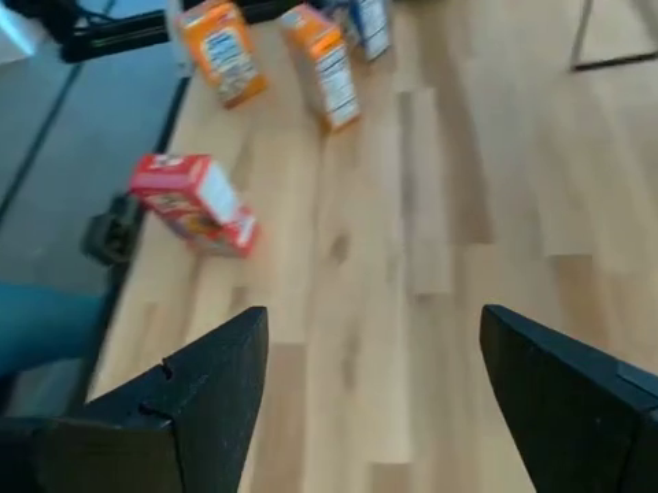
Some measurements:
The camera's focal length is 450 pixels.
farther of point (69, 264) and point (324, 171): point (69, 264)
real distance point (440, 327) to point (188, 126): 45.5 centimetres
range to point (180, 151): 61.0 centimetres
